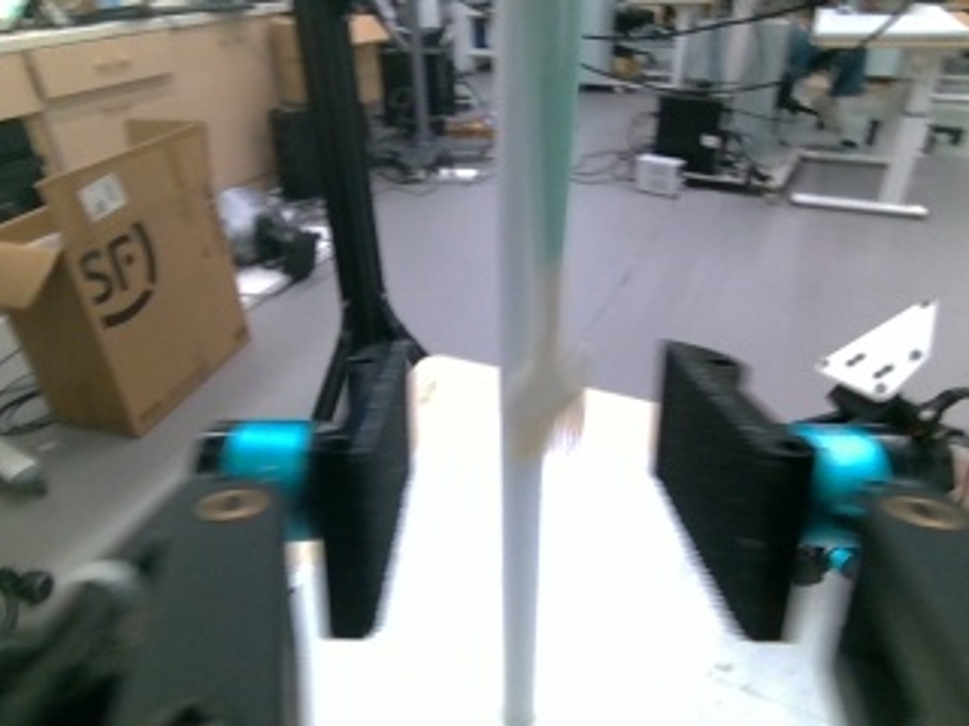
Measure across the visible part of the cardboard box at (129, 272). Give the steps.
Actual size: about 60.1 cm
Endpoints: (29, 359), (210, 204)
Size in pixels = sqrt((210 - 29)^2 + (359 - 204)^2) = 238 px
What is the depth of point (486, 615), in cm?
44.8
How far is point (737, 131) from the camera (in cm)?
313.5
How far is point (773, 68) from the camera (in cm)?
319.5
